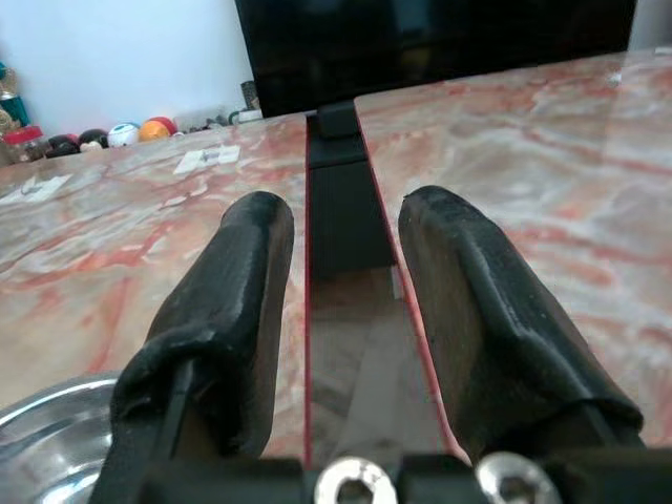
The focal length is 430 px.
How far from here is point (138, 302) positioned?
1.011ft

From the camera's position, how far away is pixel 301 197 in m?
0.45

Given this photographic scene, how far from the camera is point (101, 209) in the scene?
507 mm

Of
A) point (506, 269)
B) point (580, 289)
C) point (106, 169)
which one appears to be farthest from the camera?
point (106, 169)

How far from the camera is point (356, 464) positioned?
2.20 inches

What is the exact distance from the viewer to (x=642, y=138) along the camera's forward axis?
440 millimetres

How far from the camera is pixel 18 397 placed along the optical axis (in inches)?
9.29

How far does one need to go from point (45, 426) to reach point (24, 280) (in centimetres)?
25.7

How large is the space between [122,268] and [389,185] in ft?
0.85

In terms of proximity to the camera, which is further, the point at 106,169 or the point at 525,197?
the point at 106,169

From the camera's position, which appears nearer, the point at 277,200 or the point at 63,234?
the point at 277,200

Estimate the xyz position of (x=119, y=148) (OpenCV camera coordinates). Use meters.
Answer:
(-0.419, -0.192, 0.806)

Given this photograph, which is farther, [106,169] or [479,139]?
[106,169]

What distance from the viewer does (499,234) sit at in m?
0.07

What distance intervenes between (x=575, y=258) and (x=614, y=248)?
0.03 meters

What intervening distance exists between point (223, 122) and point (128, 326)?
126.2 centimetres

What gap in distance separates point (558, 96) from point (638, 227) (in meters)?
0.41

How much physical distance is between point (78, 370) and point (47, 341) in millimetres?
51

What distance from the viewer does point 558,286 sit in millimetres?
248

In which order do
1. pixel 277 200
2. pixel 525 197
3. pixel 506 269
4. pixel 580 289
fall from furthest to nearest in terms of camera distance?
pixel 525 197 → pixel 580 289 → pixel 277 200 → pixel 506 269

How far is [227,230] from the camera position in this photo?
7.8cm

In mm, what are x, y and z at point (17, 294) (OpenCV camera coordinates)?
(-266, 39, 346)

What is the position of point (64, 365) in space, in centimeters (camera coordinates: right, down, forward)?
(-16.8, 7.4, 25.7)
